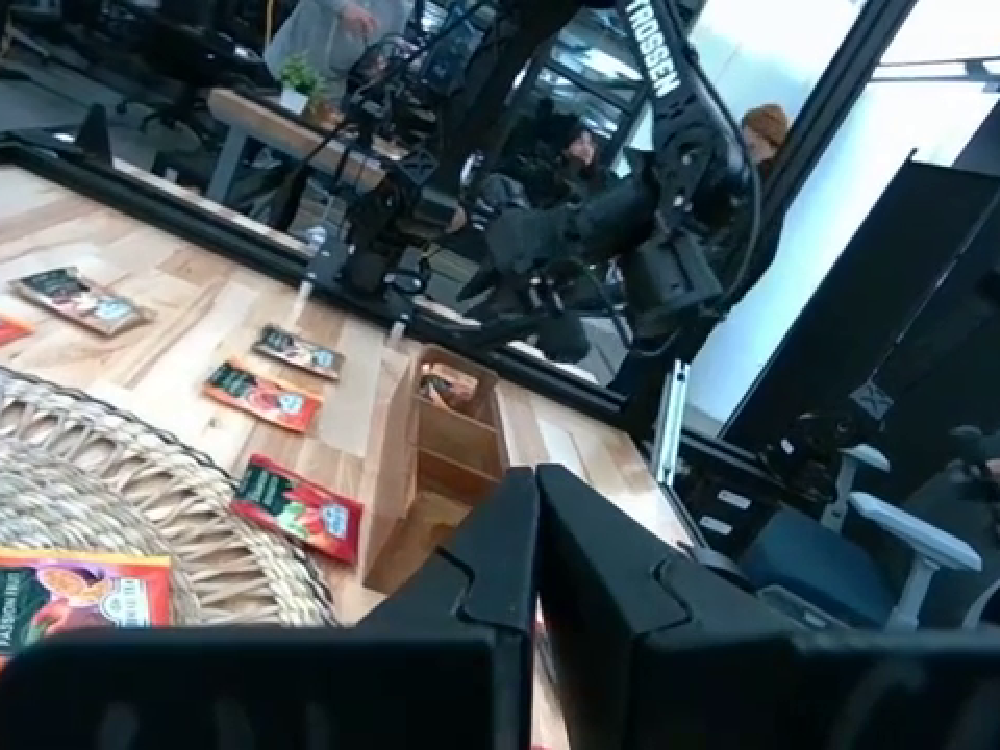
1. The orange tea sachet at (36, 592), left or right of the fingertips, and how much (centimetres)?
left: 17.9cm
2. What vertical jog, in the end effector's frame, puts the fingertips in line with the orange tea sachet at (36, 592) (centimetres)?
down: 10.8cm
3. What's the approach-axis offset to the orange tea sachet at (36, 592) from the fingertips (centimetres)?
11.5cm
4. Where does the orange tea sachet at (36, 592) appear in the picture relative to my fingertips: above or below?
below
